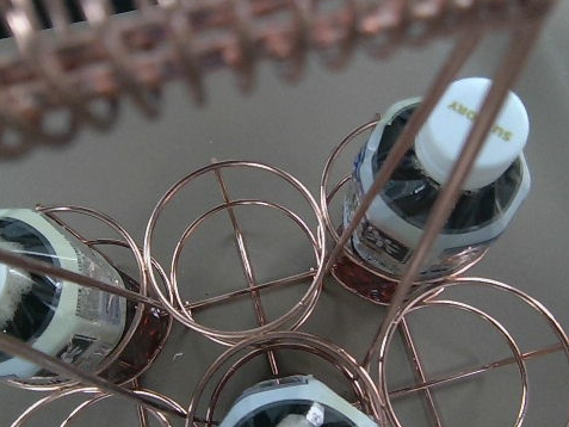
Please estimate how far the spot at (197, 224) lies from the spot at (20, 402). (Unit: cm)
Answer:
Straight line: 15.8 cm.
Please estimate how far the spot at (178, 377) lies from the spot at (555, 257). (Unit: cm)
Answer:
Straight line: 26.2 cm.
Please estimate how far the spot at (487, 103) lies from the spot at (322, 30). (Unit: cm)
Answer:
Straight line: 3.0 cm.
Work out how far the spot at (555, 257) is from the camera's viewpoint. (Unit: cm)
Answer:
Maybe 37.4 cm.
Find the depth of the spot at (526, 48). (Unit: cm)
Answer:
It's roughly 7.7 cm from the lens.
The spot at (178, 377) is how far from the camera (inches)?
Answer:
Looks like 13.7 in.
